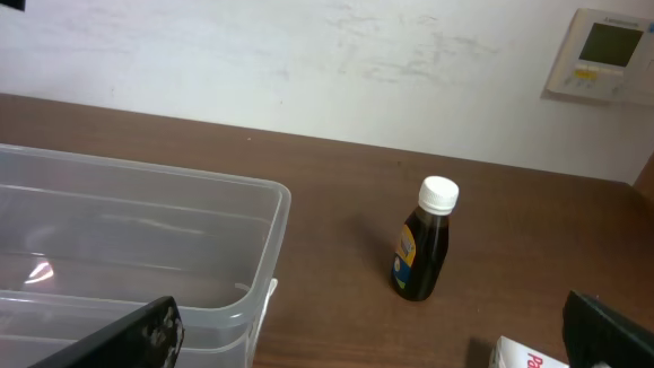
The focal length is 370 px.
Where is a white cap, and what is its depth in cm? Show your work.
Pixel: (441, 190)
Opposite edges: (432, 213), (444, 177)
Size in pixels = sqrt((444 - 432)**2 + (213 - 177)**2) = 38 px
True size ~ 3.2 cm
Distance from the camera = focal length * true size / size in pixels = 370 * 3.2 / 38 = 31.2 cm
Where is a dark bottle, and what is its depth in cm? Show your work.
Pixel: (420, 256)
Opposite edges: (403, 231), (446, 245)
Size in pixels = sqrt((446 - 403)**2 + (245 - 231)**2) = 45 px
True size ~ 3.9 cm
Distance from the camera = focal length * true size / size in pixels = 370 * 3.9 / 45 = 32.1 cm
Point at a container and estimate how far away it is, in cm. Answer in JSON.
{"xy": [127, 233], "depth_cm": 29.6}
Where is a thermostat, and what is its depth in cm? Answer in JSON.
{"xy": [601, 63], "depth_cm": 59.3}
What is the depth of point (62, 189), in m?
0.275
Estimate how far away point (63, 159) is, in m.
0.263
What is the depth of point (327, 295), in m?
0.325
